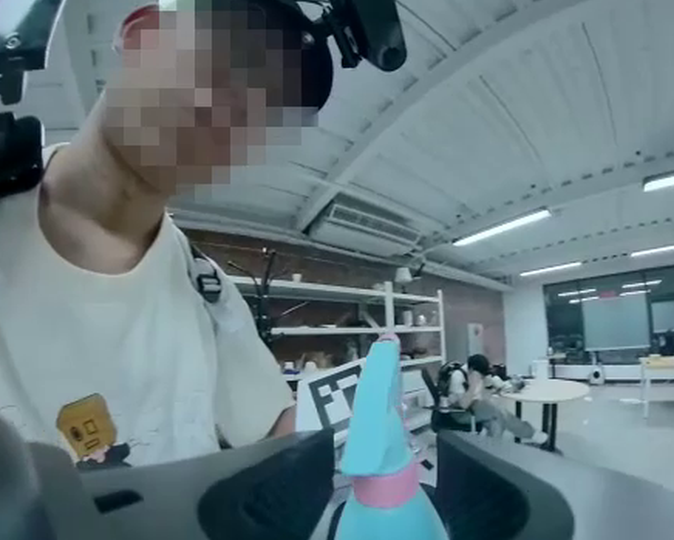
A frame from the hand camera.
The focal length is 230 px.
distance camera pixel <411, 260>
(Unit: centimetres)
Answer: 411.3 centimetres or so.
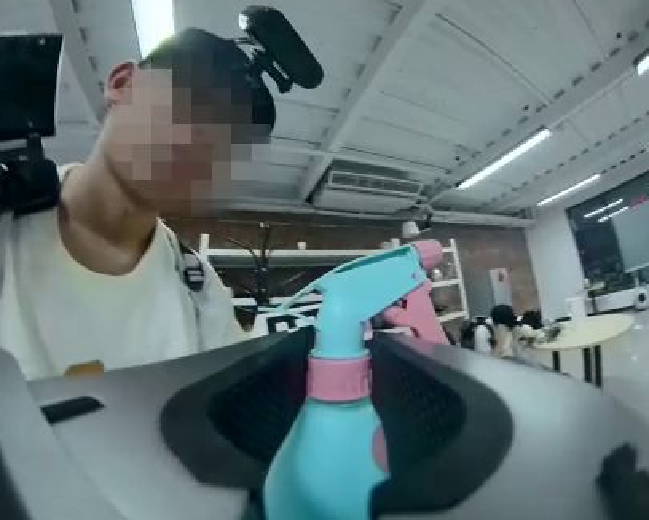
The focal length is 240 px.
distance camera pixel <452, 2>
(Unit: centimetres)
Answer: 89.9 centimetres or so.
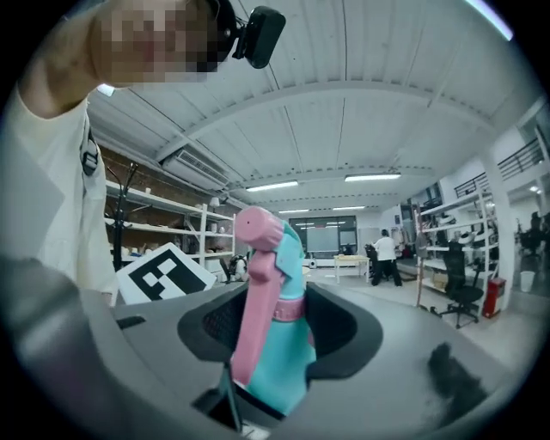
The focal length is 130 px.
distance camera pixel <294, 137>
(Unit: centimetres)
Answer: 203.0 centimetres or so.
